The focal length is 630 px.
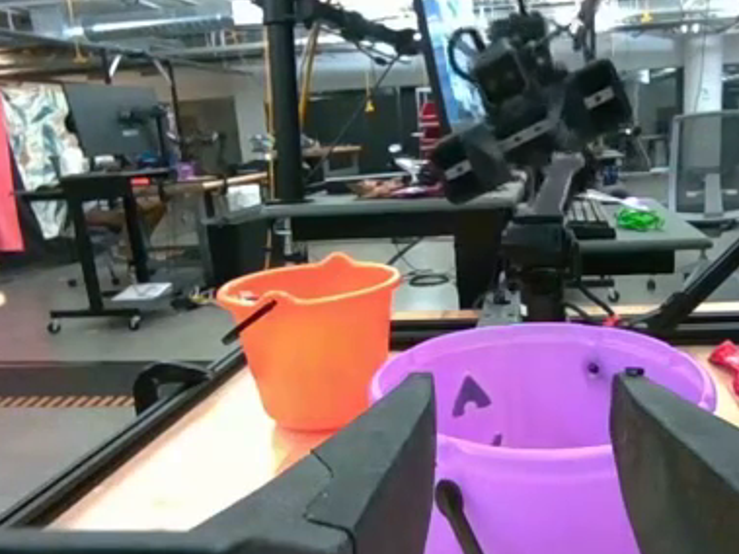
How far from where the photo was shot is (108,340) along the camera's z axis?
13.731 feet

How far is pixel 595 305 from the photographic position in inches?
31.03

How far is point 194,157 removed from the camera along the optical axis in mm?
5442

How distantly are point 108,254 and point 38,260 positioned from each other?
1.57 metres

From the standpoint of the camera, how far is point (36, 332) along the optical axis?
4506mm

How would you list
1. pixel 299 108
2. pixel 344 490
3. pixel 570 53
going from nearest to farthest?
pixel 344 490 < pixel 570 53 < pixel 299 108

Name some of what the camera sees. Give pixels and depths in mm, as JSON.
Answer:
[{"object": "purple bucket", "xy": [521, 420], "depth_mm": 409}]

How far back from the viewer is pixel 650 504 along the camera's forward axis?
0.270 feet

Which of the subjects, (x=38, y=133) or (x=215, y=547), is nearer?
(x=215, y=547)

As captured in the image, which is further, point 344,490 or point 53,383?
point 53,383

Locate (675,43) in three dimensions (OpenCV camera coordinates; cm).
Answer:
(236.7, -181.2, 460.4)

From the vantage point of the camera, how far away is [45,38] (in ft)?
18.68

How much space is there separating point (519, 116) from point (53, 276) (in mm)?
6284

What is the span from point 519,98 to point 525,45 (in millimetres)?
55

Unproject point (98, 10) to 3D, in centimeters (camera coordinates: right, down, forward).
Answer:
(-220.9, -220.8, 565.5)

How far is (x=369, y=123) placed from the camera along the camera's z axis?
486.2 centimetres

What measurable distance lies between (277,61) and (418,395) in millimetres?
1162

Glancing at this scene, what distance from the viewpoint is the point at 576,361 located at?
0.39 m
